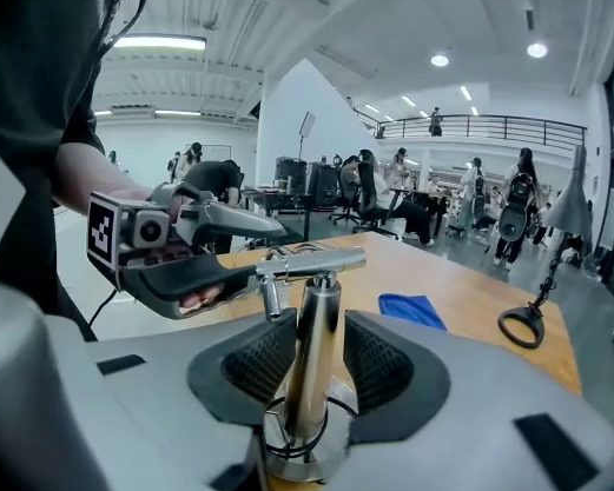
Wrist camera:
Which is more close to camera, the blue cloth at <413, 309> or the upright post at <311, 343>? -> The upright post
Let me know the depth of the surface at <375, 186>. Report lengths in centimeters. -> About 198.4 cm
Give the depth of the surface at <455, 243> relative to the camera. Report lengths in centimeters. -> About 241.0 cm
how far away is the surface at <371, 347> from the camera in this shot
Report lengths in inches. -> About 2.8 in
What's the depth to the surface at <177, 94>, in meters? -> About 2.866 m
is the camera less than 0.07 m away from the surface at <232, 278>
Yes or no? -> No
